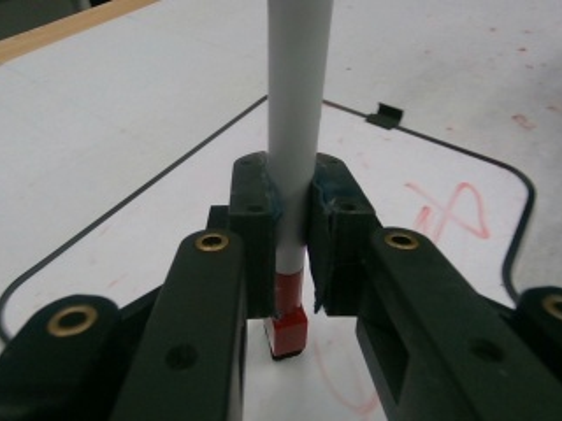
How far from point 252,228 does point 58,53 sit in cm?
31.1

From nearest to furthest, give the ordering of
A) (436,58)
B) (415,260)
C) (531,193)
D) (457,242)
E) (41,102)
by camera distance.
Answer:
(415,260) → (457,242) → (531,193) → (41,102) → (436,58)

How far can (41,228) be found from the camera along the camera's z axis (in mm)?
174

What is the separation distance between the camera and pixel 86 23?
14.64 inches

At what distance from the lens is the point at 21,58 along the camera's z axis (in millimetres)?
292

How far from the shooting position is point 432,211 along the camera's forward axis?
180mm

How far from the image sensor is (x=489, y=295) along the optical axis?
0.491 ft

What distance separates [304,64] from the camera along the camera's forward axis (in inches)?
2.92

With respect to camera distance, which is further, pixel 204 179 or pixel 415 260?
pixel 204 179

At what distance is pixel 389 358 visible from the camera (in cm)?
7.1

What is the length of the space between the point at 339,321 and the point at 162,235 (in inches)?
3.35

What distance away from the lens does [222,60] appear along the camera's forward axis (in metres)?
0.290

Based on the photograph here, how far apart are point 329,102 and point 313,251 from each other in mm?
171

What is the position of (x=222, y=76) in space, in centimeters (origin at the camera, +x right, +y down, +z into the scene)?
(-4.3, -9.7, 27.3)

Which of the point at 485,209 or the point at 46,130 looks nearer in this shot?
the point at 485,209

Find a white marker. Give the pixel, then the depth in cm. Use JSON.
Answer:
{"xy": [295, 106], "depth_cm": 7.9}

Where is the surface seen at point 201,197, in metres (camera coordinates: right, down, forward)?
(-0.040, -0.007, 0.186)

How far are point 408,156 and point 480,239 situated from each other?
59 millimetres
